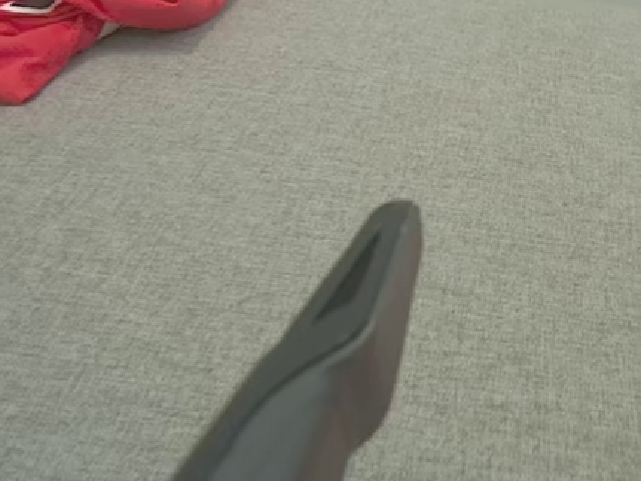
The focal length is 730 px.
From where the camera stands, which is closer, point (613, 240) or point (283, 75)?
point (613, 240)

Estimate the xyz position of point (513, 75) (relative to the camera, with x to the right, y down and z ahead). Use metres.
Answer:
(0.083, -0.073, 0.309)

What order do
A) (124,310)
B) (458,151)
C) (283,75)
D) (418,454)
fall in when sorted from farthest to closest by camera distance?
(283,75) > (458,151) > (124,310) > (418,454)

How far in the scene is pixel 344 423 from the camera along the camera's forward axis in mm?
81

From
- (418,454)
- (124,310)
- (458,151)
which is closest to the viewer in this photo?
(418,454)

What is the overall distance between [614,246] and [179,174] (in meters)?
0.149

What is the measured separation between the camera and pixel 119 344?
218mm

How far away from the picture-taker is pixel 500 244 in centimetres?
23.1

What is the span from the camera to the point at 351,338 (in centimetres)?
8.2

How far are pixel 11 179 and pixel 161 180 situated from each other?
4.7cm

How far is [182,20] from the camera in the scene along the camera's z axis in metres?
0.330

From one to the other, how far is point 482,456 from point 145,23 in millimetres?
231

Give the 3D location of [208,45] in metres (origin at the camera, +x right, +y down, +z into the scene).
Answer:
(-0.046, -0.085, 0.334)

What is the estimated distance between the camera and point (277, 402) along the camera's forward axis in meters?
0.076

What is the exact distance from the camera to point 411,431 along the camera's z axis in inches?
7.45

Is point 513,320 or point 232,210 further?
point 232,210

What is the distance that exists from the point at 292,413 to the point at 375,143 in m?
0.207

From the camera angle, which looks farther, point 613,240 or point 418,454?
point 613,240

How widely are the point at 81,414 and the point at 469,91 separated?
18.4cm

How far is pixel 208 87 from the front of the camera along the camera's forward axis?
12.08 inches

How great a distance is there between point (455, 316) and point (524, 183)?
67 millimetres

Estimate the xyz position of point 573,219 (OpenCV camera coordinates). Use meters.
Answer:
(0.085, -0.007, 0.237)

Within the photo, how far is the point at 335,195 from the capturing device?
254 millimetres
